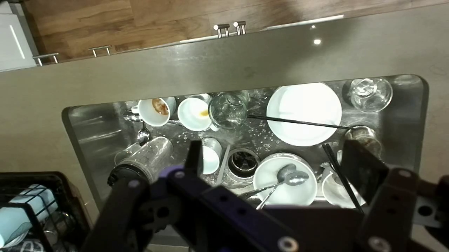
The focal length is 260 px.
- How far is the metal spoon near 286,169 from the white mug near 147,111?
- 39.9 centimeters.
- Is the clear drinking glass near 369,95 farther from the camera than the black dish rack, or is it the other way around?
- The black dish rack.
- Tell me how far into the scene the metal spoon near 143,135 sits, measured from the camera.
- 75.4 centimeters.
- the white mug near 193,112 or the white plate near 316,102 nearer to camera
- The white plate.
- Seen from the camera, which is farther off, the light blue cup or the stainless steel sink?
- The stainless steel sink.
